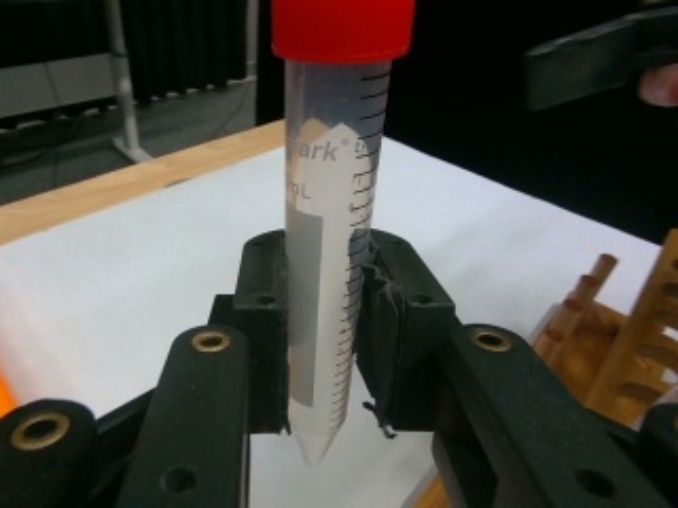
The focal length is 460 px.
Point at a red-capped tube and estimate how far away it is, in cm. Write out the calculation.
Position in the image: (327, 30)
Edges: (274, 31), (409, 31)
Size in the image = 409 − 274 = 135 px
Actual size ≈ 1.9 cm
Depth = focal length × actual size / size in the image = 460 × 1.9 / 135 = 6.5 cm
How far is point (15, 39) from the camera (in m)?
1.657
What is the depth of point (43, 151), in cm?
184.1
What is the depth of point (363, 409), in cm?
26.4
